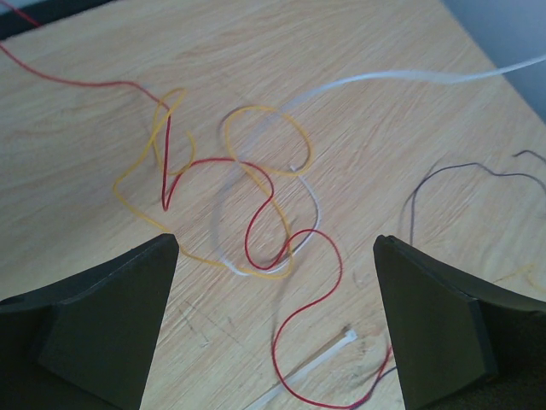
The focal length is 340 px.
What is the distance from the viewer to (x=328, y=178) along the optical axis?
0.32 metres

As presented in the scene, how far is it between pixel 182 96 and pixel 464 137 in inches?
13.23

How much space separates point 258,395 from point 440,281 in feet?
0.66

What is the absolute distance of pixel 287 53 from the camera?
347mm

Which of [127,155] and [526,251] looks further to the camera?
[526,251]

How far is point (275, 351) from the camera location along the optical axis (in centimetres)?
25.6

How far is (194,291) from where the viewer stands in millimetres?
248

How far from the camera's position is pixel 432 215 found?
1.154 ft

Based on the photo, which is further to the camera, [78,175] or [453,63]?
[453,63]

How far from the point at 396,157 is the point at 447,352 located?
0.30 metres

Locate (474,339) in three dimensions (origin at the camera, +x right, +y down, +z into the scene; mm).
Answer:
(45, 30, 73)

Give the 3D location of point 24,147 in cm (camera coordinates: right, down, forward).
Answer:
(-17.6, -4.1, 23.6)

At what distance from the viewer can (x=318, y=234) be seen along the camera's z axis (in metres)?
0.30

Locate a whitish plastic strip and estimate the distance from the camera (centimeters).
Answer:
(316, 363), 26.4 centimeters

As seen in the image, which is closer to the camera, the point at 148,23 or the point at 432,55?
the point at 148,23

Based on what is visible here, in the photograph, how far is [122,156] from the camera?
258 millimetres

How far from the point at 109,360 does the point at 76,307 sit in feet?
0.08

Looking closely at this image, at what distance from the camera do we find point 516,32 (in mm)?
507
